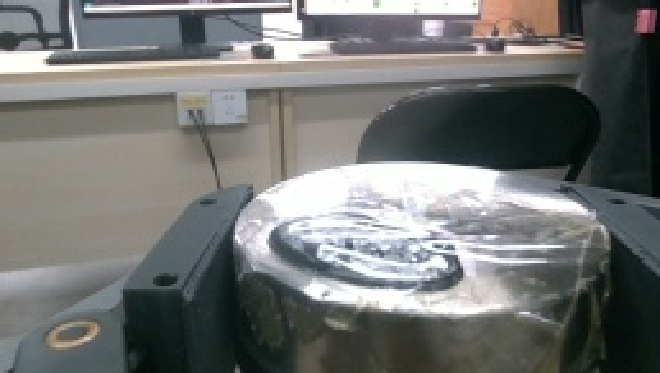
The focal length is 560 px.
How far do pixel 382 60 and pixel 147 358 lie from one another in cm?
151.3

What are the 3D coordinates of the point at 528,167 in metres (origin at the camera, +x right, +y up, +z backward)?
(0.372, 0.036, -1.026)

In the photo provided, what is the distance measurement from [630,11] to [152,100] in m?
1.19

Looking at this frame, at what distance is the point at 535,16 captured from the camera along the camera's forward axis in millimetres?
2003

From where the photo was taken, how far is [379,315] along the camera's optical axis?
64mm

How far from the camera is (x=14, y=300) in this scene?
1.72 metres

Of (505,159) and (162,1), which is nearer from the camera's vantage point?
(505,159)

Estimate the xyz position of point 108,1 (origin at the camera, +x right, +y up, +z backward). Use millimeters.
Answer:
(-638, 537, -1626)

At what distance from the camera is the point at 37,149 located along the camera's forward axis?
4.479ft

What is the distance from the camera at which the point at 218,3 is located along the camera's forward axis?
1.70 meters

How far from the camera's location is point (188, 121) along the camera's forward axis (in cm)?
142.6

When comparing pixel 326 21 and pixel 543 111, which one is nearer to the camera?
pixel 543 111

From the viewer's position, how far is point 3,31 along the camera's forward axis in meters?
2.21

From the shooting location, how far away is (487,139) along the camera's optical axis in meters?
0.97

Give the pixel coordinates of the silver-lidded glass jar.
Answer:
(418, 305)

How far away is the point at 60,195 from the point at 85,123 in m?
0.20

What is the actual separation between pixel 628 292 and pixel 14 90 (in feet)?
4.82
